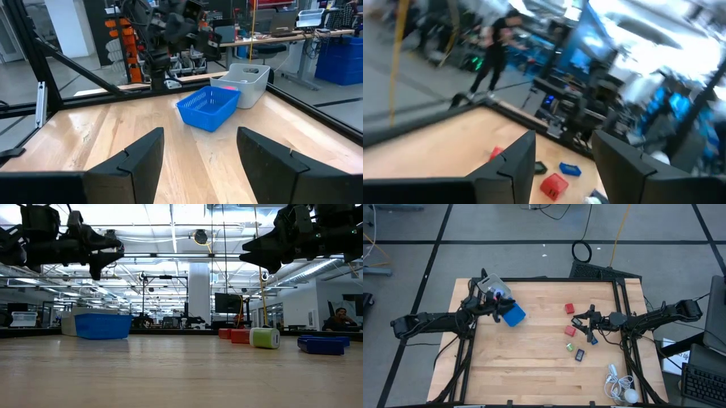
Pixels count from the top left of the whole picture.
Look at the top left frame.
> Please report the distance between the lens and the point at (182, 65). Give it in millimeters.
2354 mm
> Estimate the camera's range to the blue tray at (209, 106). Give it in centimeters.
54.7 cm
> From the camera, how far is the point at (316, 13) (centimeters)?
228.8 cm
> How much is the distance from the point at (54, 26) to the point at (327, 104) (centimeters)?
569.6 cm
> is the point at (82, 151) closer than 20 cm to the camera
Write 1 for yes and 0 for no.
0
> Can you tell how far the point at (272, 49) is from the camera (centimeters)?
283.6 cm
